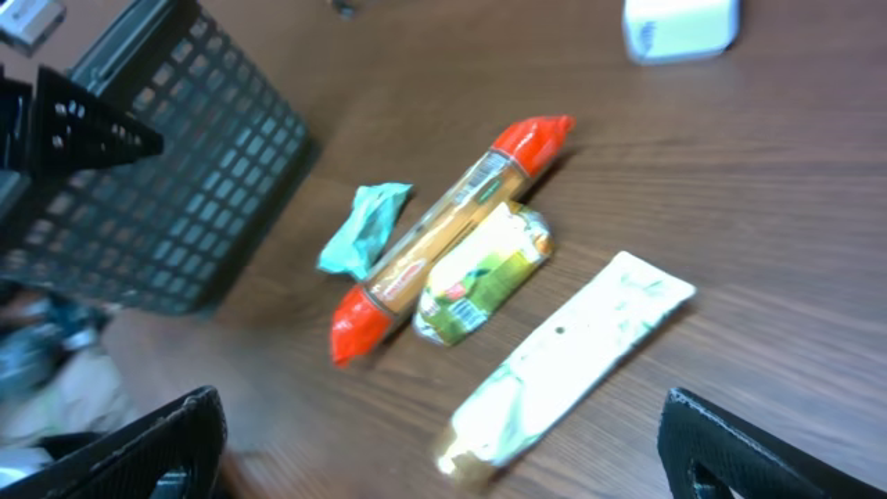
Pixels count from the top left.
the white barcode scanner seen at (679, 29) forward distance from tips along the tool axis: 38 cm
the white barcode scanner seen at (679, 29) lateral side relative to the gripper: right
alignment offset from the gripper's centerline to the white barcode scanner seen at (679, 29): 22 cm right and 8 cm up
